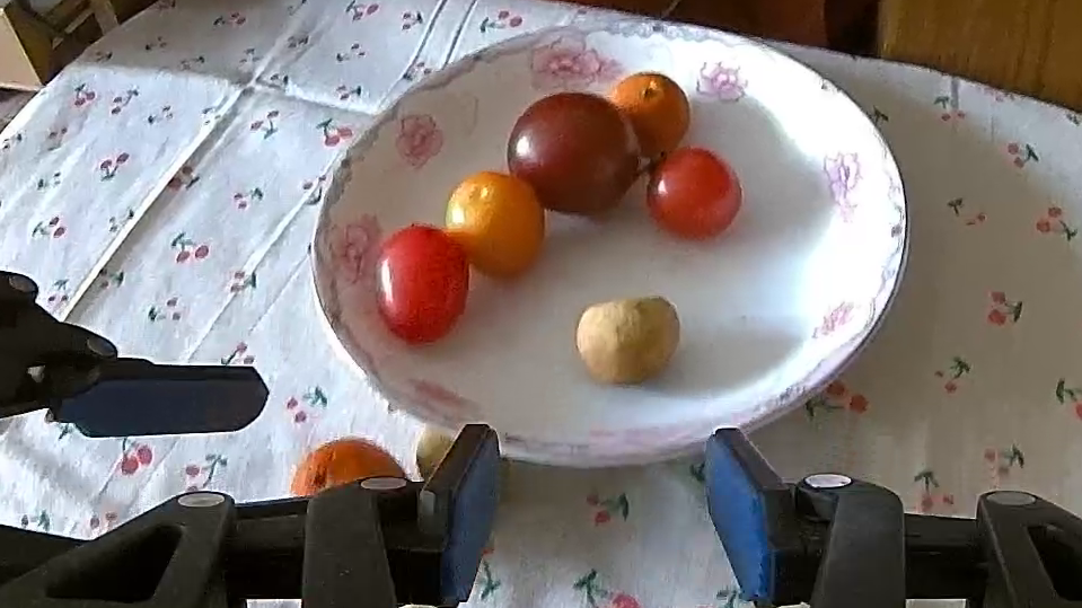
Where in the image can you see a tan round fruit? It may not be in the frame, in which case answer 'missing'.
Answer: (x=626, y=340)
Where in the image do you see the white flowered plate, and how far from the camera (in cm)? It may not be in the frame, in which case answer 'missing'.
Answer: (x=786, y=238), 27 cm
